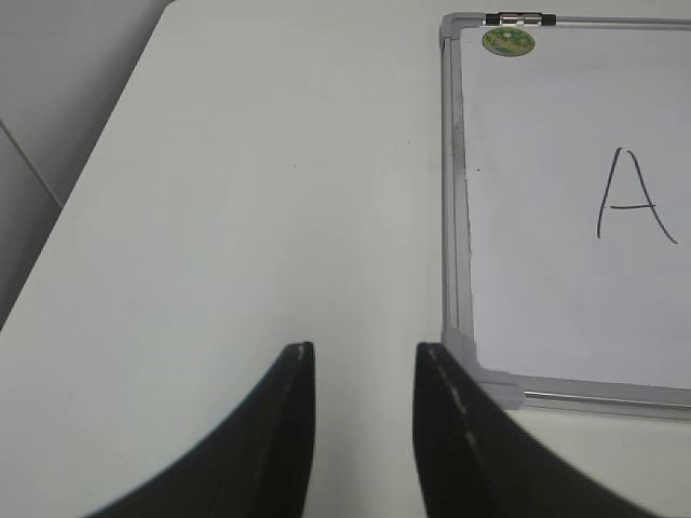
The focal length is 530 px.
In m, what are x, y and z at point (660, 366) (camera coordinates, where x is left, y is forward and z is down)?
(-0.212, 0.361, 0.084)

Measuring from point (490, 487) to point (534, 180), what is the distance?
1.430ft

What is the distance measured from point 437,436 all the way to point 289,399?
0.027 meters

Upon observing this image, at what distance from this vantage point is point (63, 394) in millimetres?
367

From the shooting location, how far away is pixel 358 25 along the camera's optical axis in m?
0.638

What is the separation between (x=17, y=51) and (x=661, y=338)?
22.32 inches

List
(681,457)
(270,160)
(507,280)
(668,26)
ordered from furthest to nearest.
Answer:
(668,26), (270,160), (507,280), (681,457)

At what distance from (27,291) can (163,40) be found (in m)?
0.351

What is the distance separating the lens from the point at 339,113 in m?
0.539

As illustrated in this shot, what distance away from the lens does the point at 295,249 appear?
1.433ft

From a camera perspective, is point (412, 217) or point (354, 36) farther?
point (354, 36)

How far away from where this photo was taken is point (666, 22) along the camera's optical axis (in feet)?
1.989

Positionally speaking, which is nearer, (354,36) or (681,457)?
(681,457)

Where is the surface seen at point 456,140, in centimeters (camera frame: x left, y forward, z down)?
(-10.5, 50.4, -9.6)

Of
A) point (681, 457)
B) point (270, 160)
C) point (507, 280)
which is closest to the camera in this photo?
point (681, 457)

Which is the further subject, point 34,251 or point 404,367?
point 34,251

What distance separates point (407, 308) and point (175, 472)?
33.5cm

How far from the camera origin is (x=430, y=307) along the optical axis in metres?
0.399

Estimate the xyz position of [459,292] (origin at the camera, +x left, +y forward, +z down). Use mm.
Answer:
(-86, 401, 39)

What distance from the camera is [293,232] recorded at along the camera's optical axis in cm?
44.8

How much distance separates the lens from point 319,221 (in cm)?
45.4

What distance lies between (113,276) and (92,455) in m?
0.140

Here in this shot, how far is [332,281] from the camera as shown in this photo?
1.366 ft
